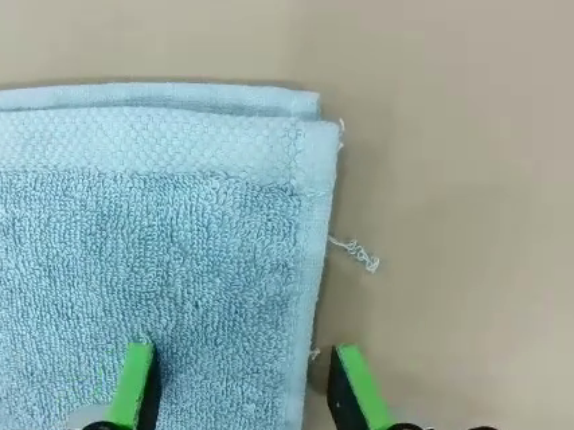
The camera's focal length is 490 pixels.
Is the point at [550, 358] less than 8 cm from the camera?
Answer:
no
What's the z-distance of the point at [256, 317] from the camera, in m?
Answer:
0.144 m
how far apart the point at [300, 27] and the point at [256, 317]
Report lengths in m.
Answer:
0.085 m
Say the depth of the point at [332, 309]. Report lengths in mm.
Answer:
146 mm
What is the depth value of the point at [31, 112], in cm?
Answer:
12.9 cm
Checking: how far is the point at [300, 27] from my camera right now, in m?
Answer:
0.126 m
